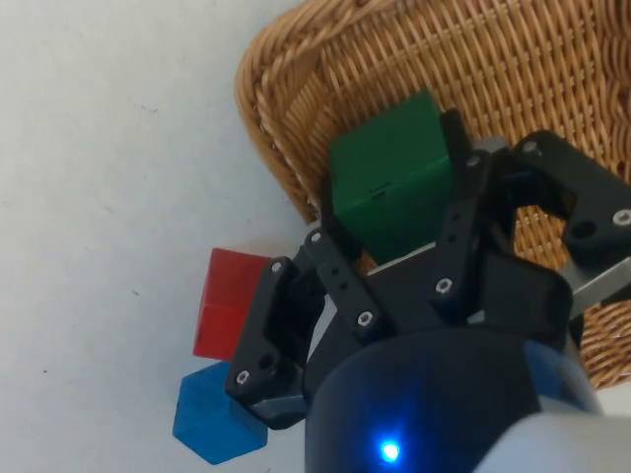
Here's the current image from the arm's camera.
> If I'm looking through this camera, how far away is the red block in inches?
14.4 inches, roughly.
